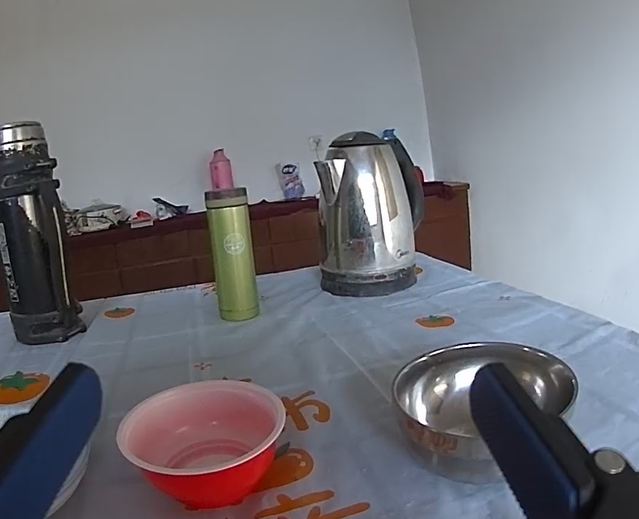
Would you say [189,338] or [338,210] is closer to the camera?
[189,338]

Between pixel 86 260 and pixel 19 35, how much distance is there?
5.209 ft

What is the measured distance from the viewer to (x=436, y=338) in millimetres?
495

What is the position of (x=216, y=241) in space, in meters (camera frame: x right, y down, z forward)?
(-0.143, -0.025, 0.610)

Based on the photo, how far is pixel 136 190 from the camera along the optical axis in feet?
8.17

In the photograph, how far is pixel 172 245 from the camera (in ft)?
7.32

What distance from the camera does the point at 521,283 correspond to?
220.3 cm

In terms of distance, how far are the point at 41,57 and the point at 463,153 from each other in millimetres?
2696

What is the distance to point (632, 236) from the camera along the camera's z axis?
4.745ft

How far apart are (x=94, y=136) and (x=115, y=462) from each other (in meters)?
2.54

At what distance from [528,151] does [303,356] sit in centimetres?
192.9

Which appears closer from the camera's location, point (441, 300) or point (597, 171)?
point (441, 300)

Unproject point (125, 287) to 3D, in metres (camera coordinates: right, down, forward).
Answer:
(-1.024, 0.157, 2.199)

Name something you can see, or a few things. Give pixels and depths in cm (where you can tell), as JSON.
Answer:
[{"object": "steel bowl", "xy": [470, 405]}, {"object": "red bowl", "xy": [202, 440], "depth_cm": 31.7}]

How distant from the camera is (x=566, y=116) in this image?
5.490ft

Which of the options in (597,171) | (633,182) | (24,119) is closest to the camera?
(633,182)

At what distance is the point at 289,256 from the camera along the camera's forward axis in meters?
2.40

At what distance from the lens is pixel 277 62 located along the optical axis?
8.406 feet
